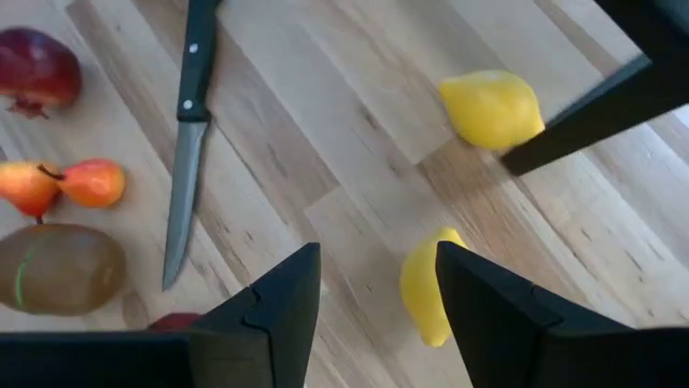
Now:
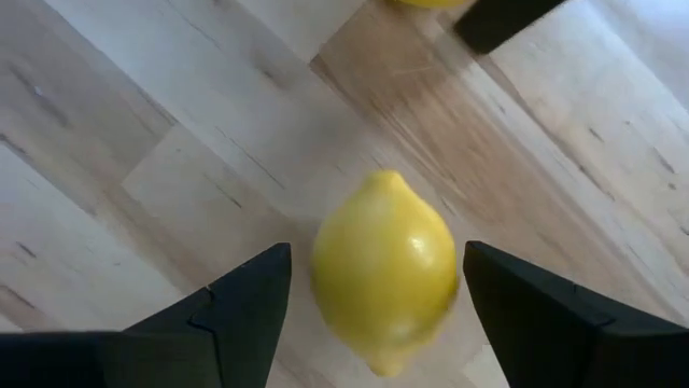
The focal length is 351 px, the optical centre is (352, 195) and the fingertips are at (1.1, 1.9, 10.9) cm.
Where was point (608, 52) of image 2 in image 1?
[599, 187]
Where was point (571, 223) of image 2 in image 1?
[564, 288]
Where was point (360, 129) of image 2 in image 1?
[436, 206]
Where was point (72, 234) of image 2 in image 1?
[273, 232]
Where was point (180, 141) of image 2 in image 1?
[339, 195]
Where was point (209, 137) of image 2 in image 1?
[354, 196]
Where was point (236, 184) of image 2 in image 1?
[362, 222]
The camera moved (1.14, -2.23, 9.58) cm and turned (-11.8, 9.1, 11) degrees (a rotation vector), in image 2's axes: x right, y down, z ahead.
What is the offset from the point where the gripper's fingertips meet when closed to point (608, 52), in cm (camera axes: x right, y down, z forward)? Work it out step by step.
Match in image 1: (599, 187)
Lens distortion: small
Without the rotation = (599, 187) rotated by (11.8, -9.1, -11) degrees = (519, 78)
Disparity in x = 519 - 608 = -89 px
Pixels from centre = 519 - 352 = 167 px
Depth = (focal length · move right - pixels from centre · move ahead) / disparity = (351 · 1.14 - 167 · 9.58) / (-89) = (400.14 - 1599.86) / (-89) = -1199.72 / (-89) = 13.5 cm
Right of the camera ≈ 10.0 cm
Down from the camera ≈ -5.6 cm
Offset = (right, down, depth) - fingertips = (10.0, -5.6, 13.5) - (1.1, 1.9, 10.9) = (8.9, -7.5, 2.6) cm
Between the fingers? no
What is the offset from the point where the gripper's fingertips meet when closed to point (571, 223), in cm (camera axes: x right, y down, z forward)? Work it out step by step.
Match in image 1: (564, 288)
Lens distortion: small
Without the rotation = (564, 288) rotated by (11.8, -9.1, -11) degrees = (496, 177)
Disparity in x = 496 - 571 = -75 px
Pixels from centre = 496 - 352 = 144 px
Depth = (focal length · move right - pixels from centre · move ahead) / disparity = (351 · 1.14 - 144 · 9.58) / (-75) = (400.14 - 1379.52) / (-75) = -979.38 / (-75) = 13.1 cm
Right of the camera = (x - centre x) · depth / focal length = (571 - 352) · 13.1 / 351 = 8.2 cm
Down from the camera = (y - centre y) · depth / focal length = (223 - 195) · 13.1 / 351 = 1.0 cm
Offset = (right, down, depth) - fingertips = (8.2, 1.0, 13.1) - (1.1, 1.9, 10.9) = (7.1, -0.9, 2.2) cm
Between the fingers? no
